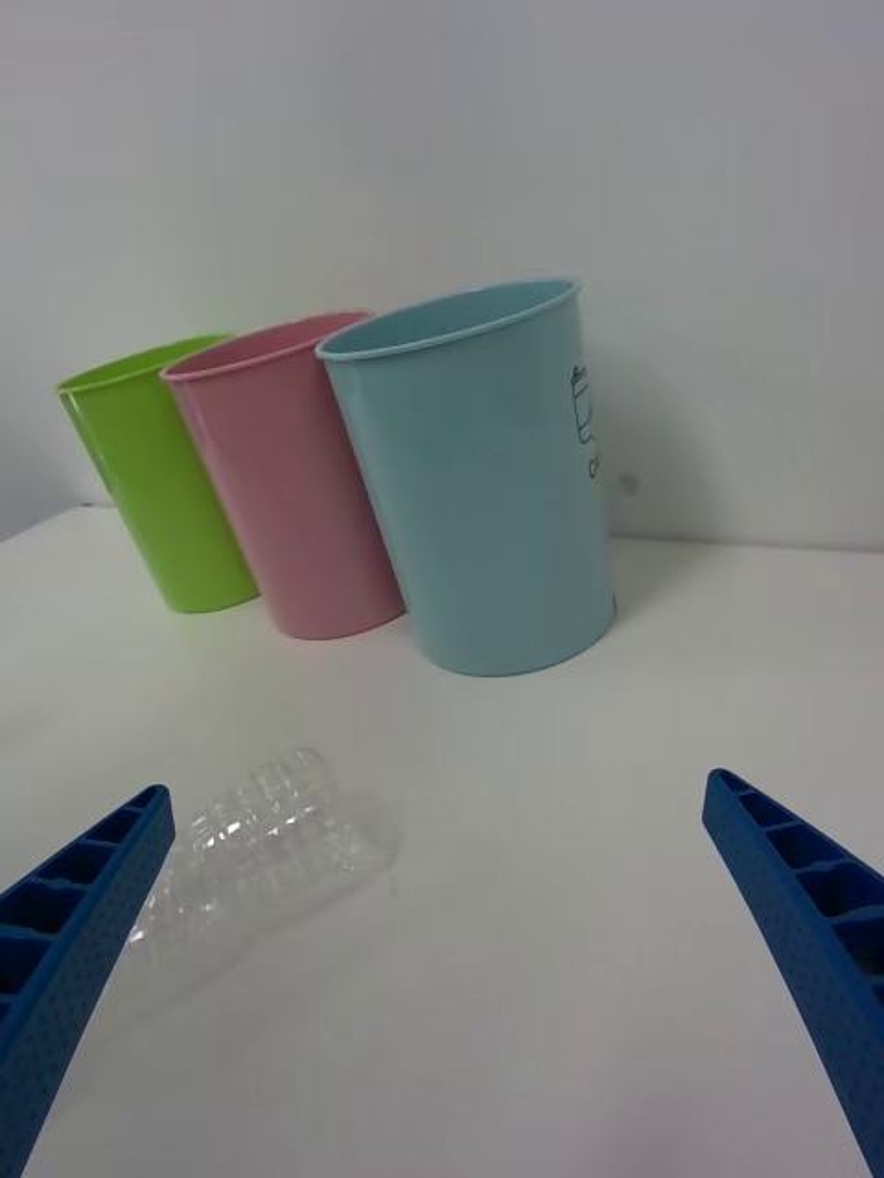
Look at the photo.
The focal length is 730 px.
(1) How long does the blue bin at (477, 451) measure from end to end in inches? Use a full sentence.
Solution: Measured end to end, the blue bin at (477, 451) is approximately 10.6 inches.
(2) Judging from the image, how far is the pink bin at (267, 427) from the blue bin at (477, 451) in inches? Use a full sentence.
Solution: The direct distance between the pink bin at (267, 427) and the blue bin at (477, 451) works out to 6.6 inches.
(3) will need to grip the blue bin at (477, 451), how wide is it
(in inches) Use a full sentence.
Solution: The blue bin at (477, 451) has a width of 5.6 inches.
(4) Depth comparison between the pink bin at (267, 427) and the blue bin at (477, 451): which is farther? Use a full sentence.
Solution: Measured from the camera, the farther of the pink bin at (267, 427) and the blue bin at (477, 451) is the pink bin.
